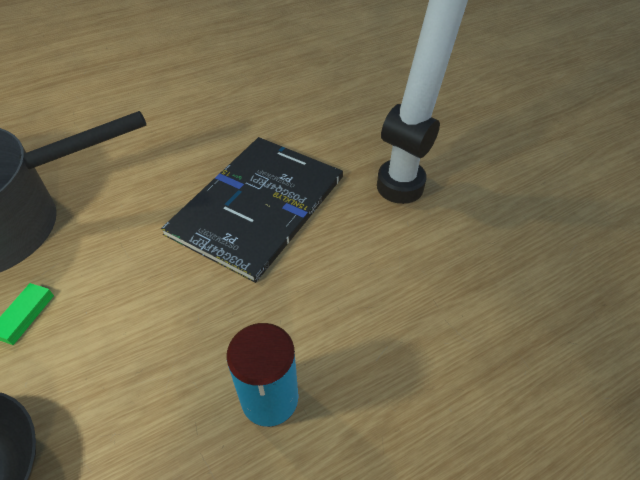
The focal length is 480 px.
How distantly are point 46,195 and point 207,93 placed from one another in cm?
37.3

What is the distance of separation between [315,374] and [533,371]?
26.3cm

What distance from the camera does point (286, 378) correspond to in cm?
46.4

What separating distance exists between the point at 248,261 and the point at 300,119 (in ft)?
1.145

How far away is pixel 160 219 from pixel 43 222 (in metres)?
0.162

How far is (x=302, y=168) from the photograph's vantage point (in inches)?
31.11

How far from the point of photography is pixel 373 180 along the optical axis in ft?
2.603

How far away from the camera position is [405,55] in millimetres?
1044

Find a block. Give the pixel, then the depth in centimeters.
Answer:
[23,312], 61.3 centimeters

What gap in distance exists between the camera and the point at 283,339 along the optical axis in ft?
1.549

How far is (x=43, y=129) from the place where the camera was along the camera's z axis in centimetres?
87.7

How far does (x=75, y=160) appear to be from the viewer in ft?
2.699

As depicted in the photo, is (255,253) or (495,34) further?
(495,34)

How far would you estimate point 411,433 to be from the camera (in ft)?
1.752

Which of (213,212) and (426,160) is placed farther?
(426,160)

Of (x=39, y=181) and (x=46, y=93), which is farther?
(x=46, y=93)

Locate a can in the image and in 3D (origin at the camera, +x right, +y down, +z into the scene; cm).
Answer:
(264, 373), at (-5.2, 12.5, 45.0)

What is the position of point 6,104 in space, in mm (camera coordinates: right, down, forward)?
(-603, -261, 925)

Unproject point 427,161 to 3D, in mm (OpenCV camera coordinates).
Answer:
(184, -134, 824)
